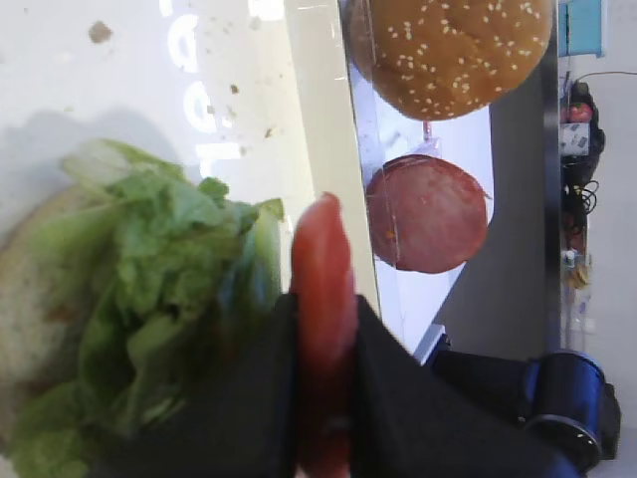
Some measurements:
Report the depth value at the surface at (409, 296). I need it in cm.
around 38.3 centimetres

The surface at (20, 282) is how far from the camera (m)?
around 0.113 metres

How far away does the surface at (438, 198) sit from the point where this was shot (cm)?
around 25.0 centimetres

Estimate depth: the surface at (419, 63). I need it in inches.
around 9.1 inches

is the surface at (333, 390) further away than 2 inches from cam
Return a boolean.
true

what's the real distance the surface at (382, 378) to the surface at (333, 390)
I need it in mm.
around 17 millimetres

